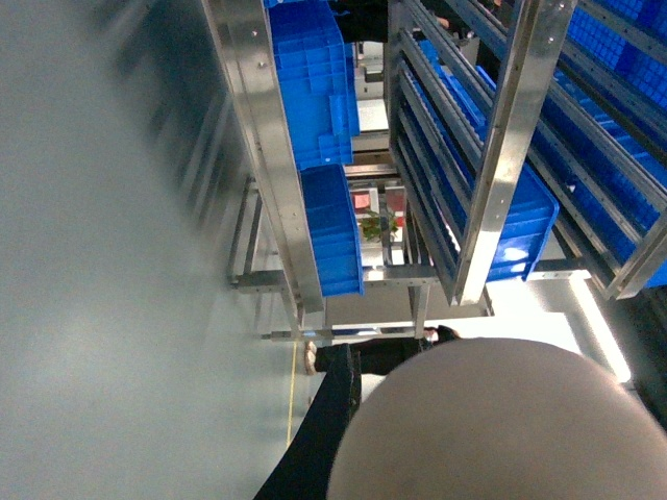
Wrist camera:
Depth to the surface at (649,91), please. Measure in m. 1.2
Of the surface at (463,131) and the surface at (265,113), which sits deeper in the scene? surface at (463,131)
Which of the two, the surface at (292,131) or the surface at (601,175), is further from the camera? surface at (601,175)
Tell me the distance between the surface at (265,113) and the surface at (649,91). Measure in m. 1.1
